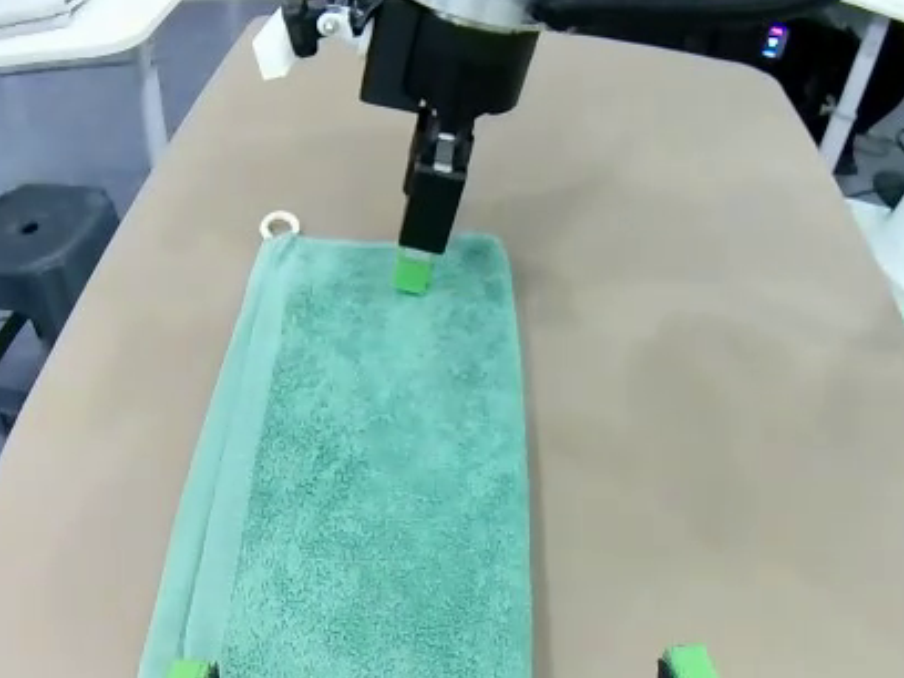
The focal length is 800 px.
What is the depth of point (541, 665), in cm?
36.3
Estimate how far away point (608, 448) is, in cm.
44.6
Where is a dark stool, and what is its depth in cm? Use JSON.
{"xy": [25, 260], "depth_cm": 120.6}
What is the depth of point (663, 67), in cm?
77.5
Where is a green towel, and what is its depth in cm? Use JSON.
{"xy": [348, 552], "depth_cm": 39.3}
